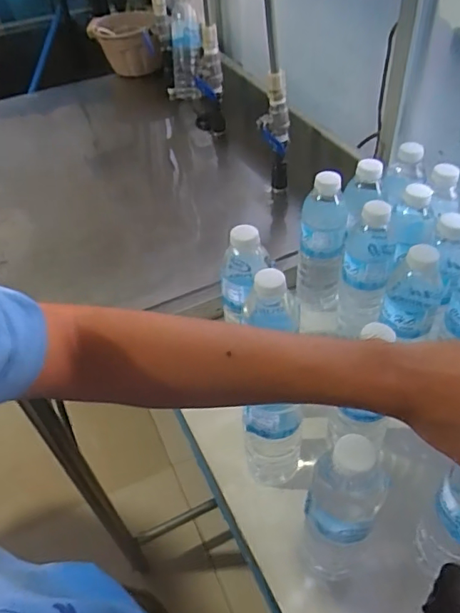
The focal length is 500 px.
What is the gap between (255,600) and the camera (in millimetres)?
1282

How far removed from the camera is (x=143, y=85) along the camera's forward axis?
1325mm

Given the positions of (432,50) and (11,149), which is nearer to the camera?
(432,50)

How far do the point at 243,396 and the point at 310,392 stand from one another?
49 millimetres

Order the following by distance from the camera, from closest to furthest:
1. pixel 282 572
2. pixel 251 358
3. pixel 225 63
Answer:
pixel 251 358 → pixel 282 572 → pixel 225 63

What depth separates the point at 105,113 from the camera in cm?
133.4

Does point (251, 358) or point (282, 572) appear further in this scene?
point (282, 572)

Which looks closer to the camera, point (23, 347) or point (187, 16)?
point (23, 347)

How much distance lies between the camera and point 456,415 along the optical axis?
319 millimetres

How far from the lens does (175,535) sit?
137.5 cm

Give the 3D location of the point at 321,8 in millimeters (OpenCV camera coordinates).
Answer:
(163, -527, 904)

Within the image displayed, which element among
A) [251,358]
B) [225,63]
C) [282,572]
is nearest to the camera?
[251,358]

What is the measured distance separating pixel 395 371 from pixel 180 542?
4.040 feet

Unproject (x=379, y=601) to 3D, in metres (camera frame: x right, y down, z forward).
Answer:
(0.145, 0.287, 0.461)

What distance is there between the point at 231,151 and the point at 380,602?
0.883 m

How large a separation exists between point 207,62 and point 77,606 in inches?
36.93

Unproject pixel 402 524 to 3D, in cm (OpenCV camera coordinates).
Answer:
(18.4, 23.3, 51.1)

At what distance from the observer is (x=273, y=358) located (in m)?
0.338

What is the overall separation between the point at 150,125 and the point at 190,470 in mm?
1017

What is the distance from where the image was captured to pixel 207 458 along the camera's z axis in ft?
1.926

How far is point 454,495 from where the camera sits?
0.388 m

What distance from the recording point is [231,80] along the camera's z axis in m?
1.083

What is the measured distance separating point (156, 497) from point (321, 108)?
1.203 m
